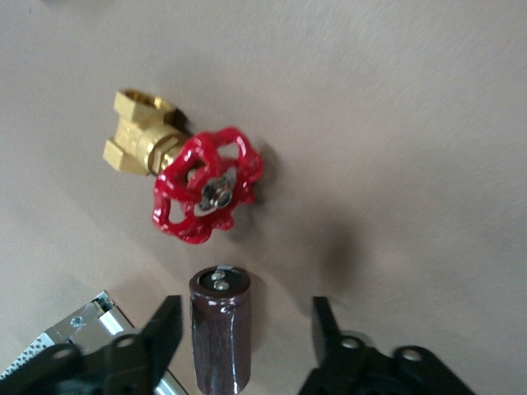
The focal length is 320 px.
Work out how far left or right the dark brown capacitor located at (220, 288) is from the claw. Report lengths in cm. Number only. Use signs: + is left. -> +1.1
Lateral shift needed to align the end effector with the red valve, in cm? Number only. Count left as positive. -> +0.7
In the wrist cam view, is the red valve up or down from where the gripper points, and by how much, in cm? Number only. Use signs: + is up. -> +7.2
